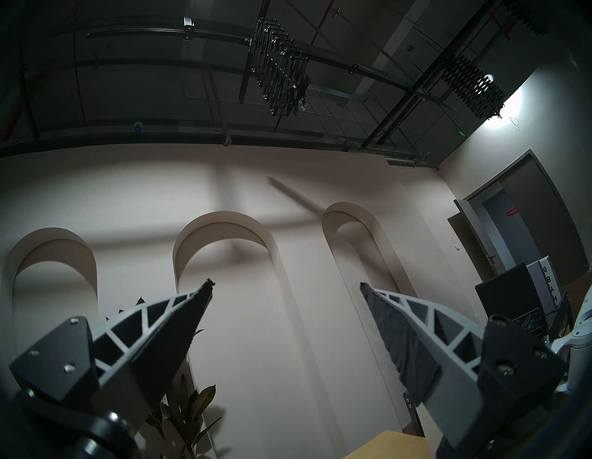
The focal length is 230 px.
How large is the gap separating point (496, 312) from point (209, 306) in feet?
5.39

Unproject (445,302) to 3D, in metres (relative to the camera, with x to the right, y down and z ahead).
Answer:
(1.665, 0.804, 2.225)

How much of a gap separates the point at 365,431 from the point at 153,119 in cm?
451.7

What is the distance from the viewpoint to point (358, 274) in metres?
2.25

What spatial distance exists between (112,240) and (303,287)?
1.42 m

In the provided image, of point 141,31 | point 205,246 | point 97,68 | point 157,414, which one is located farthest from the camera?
point 97,68

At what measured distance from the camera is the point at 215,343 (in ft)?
4.94

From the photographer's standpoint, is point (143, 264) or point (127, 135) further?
point (127, 135)

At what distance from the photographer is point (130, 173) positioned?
1.69 meters

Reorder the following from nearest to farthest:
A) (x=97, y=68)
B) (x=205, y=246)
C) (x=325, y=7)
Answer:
1. (x=205, y=246)
2. (x=97, y=68)
3. (x=325, y=7)

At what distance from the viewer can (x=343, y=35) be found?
351.2 centimetres

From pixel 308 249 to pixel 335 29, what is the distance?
3.94 metres

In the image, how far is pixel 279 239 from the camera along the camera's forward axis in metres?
1.89

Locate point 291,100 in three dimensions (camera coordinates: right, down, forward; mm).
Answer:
(7, -588, 995)

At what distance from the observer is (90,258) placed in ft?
4.71

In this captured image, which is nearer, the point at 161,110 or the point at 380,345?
the point at 380,345

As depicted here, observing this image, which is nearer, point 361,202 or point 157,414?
point 157,414

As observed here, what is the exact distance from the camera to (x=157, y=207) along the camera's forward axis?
1.64 metres

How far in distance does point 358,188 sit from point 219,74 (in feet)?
8.95

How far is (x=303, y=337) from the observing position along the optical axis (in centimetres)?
161.5

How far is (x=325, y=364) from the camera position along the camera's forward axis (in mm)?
1509

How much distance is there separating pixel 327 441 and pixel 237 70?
4.47 meters

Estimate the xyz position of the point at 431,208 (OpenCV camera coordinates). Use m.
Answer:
(2.294, -0.323, 3.465)
